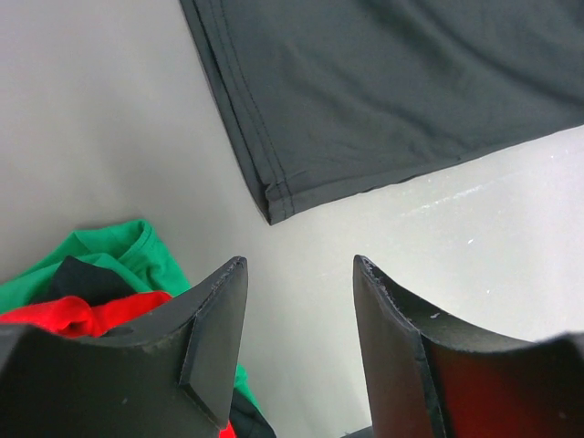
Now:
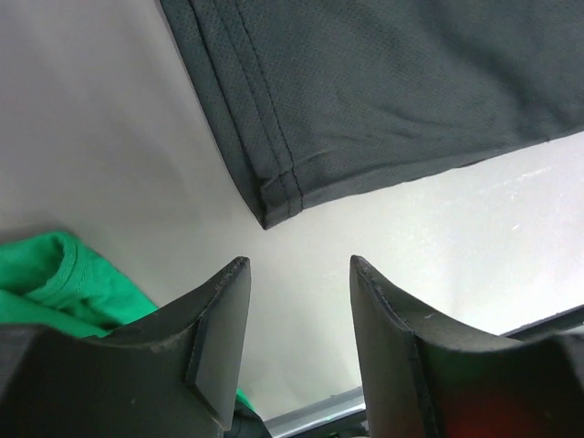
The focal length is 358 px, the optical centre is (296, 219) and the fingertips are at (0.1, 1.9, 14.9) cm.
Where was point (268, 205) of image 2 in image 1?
[270, 204]
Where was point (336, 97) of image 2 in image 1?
[307, 135]
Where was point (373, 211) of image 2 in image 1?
[345, 219]
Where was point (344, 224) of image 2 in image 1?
[327, 228]
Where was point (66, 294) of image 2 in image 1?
[140, 258]
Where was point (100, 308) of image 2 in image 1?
[157, 280]
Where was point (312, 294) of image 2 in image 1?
[311, 294]
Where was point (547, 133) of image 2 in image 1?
[457, 154]
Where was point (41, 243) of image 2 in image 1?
[132, 225]
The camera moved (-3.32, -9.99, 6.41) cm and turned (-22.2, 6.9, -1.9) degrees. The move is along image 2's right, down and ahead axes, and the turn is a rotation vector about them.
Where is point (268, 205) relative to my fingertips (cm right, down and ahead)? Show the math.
Match in image 1: (270, 204)
Lens distortion: small
Without the rotation = (270, 204) rotated by (22.2, -6.9, 1.9) degrees = (224, 52)
Parallax in y = 52 - 205 = -153 px
Pixels from centre = 52 - 219 = -167 px
Depth = (focal length * move down - pixels from centre * move ahead) / parallax = (358 * (-9.99) - (-167) * 6.41) / (-153) = (-3576.42 - (-1070.47)) / (-153) = -2505.95 / (-153) = 16.4 cm
Right of the camera = (x - centre x) * depth / focal length = (268 - 296) * 16.4 / 358 = -1.3 cm
Down from the camera = (y - centre y) * depth / focal length = (205 - 219) * 16.4 / 358 = -0.6 cm
From the fingertips = (right, down, depth) - fingertips = (-1.3, -0.6, 16.4) - (0.1, 1.9, 14.9) = (-1.4, -2.5, 1.5) cm
Between the fingers? no
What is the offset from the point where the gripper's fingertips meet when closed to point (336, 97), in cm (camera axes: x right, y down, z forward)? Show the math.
Match in image 1: (307, 135)
Lens distortion: small
Without the rotation = (307, 135) rotated by (22.2, -6.9, 1.9) degrees = (267, -36)
Parallax in y = -36 - 97 = -133 px
Pixels from centre = -36 - 219 = -255 px
Depth = (focal length * move down - pixels from centre * move ahead) / parallax = (358 * (-9.99) - (-255) * 6.41) / (-133) = (-3576.42 - (-1634.55)) / (-133) = -1941.87 / (-133) = 14.6 cm
Right of the camera = (x - centre x) * depth / focal length = (336 - 296) * 14.6 / 358 = 1.6 cm
Down from the camera = (y - centre y) * depth / focal length = (97 - 219) * 14.6 / 358 = -5.0 cm
From the fingertips = (right, down, depth) - fingertips = (1.6, -5.0, 14.6) - (0.1, 1.9, 14.9) = (1.5, -6.9, -0.3) cm
Between the fingers? no
